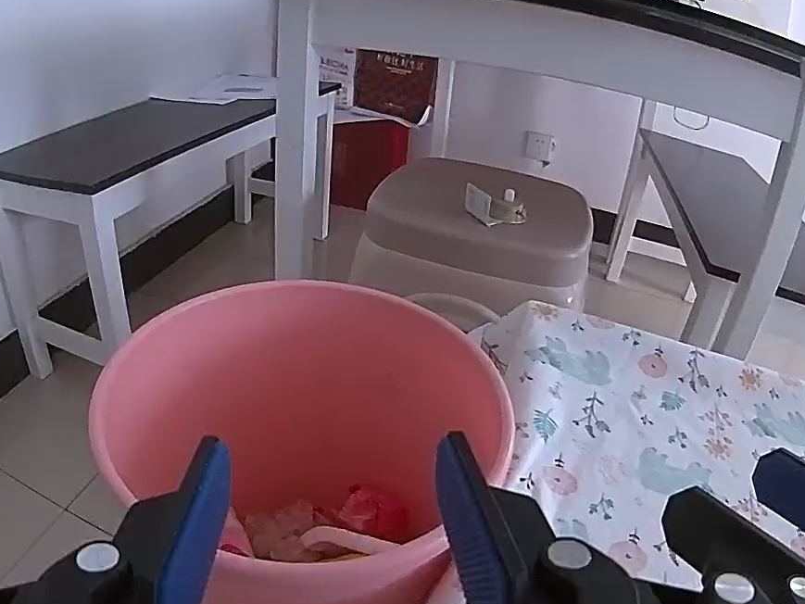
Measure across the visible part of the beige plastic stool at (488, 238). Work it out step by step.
Physical size ≈ 26.1 cm
Endpoints: (366, 215), (588, 258)
Size in pixels = √((588 - 366)² + (258 - 215)²) = 226 px
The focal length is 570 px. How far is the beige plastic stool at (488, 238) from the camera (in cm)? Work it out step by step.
Depth = focal length × physical size / size in pixels = 570 × 26.1 / 226 = 65.8 cm
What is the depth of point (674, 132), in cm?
140.0
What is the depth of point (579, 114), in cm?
160.0
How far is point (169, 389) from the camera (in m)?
0.343
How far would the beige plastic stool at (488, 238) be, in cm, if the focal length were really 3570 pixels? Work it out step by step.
Depth = focal length × physical size / size in pixels = 3570 × 26.1 / 226 = 412.3 cm
